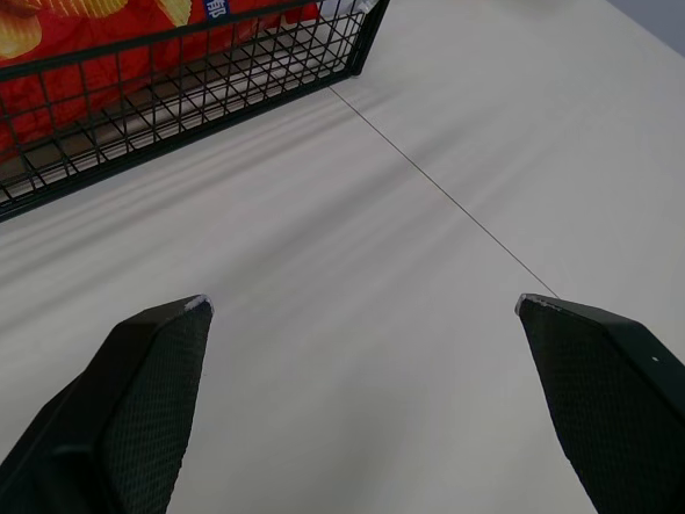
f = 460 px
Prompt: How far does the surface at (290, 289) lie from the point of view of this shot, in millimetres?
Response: 210 millimetres

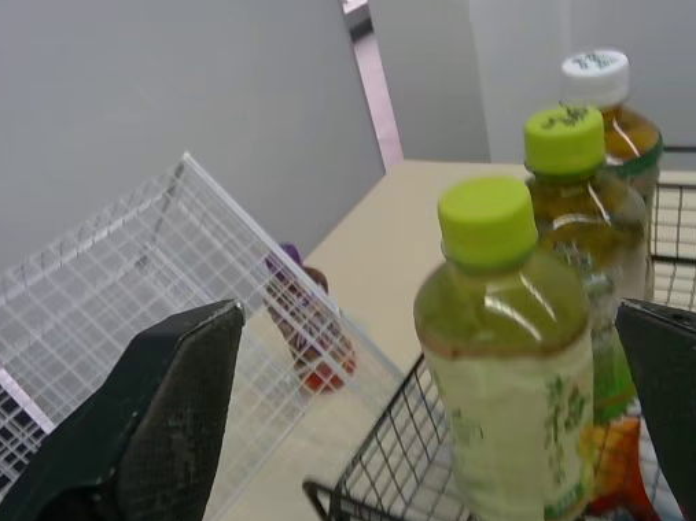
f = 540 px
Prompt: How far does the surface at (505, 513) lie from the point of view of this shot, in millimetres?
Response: 243 millimetres

